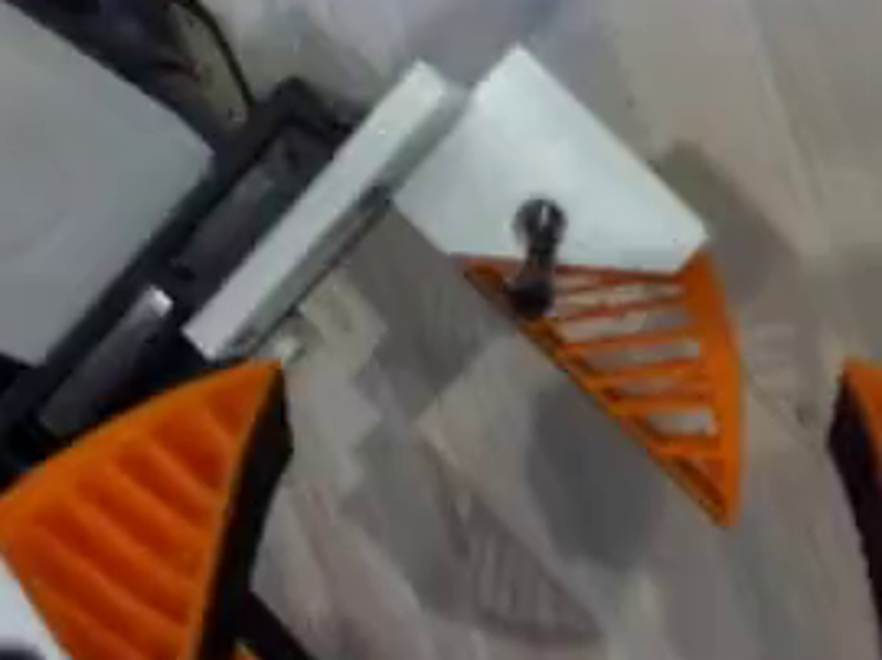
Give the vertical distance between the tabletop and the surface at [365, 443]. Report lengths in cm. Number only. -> 0.0
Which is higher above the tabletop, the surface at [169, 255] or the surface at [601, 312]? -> surface at [169, 255]
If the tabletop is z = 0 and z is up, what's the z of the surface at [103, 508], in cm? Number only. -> 31.2
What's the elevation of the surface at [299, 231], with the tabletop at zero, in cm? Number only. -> 19.2
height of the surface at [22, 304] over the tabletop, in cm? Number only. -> 21.1
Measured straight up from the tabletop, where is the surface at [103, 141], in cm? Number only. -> 21.1
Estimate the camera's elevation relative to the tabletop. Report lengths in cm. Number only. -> 40.5
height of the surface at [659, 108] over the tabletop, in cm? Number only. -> 0.0
